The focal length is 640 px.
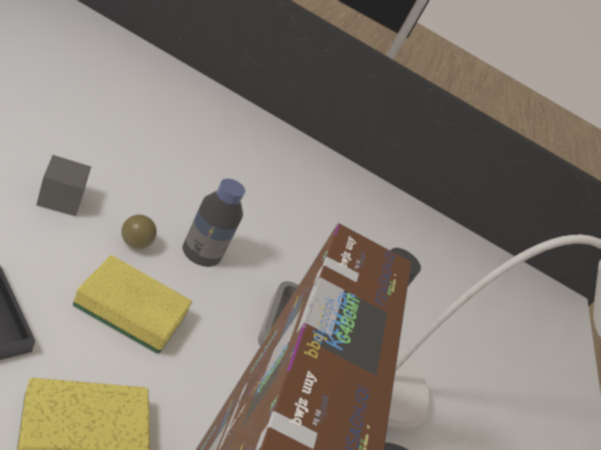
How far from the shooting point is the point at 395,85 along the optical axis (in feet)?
3.36

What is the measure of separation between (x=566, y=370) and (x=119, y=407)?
0.66 meters

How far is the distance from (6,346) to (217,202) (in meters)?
0.26

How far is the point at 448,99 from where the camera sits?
101.0 centimetres

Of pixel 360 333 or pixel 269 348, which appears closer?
pixel 360 333

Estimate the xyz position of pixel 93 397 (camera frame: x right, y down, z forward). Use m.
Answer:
(-0.177, 0.147, 0.545)

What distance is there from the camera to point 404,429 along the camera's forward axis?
69.2cm

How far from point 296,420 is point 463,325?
0.67m

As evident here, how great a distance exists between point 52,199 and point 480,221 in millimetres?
702

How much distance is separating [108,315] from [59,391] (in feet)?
0.35

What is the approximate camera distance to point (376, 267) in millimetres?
379

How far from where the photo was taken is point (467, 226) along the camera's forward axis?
3.635 feet

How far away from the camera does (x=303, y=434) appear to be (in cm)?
26.8

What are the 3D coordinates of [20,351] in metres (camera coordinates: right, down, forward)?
(-0.250, 0.112, 0.568)

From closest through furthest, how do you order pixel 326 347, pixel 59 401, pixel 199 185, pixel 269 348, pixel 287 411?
1. pixel 287 411
2. pixel 326 347
3. pixel 269 348
4. pixel 59 401
5. pixel 199 185

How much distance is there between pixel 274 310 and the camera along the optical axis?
72.3cm

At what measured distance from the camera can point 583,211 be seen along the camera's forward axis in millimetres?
1034

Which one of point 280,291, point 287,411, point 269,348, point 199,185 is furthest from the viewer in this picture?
point 199,185

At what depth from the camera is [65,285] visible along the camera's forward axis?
651 millimetres

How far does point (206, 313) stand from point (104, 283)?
120 millimetres

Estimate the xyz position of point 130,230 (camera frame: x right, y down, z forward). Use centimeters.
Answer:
(-18.9, 0.6, 70.7)

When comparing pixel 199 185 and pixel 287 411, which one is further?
pixel 199 185

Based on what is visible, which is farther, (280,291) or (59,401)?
(280,291)
